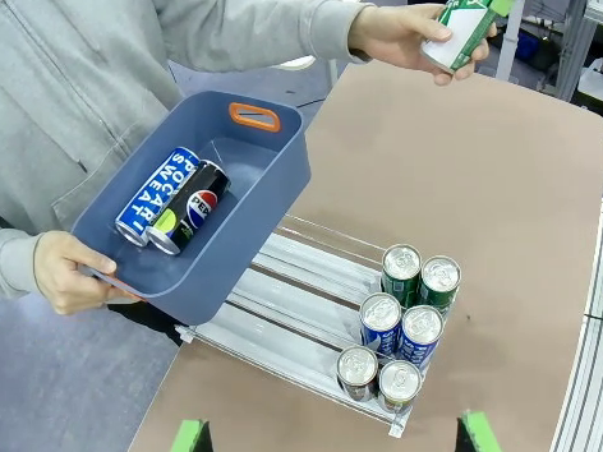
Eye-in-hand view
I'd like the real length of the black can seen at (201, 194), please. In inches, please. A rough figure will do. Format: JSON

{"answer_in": 5}

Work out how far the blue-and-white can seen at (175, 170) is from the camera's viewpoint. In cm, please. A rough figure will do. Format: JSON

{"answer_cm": 54}

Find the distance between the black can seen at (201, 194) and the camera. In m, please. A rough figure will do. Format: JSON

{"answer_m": 0.53}

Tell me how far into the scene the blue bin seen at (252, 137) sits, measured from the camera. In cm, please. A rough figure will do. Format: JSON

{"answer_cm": 60}

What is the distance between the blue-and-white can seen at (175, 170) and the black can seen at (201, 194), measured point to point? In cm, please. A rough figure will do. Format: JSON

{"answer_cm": 6}

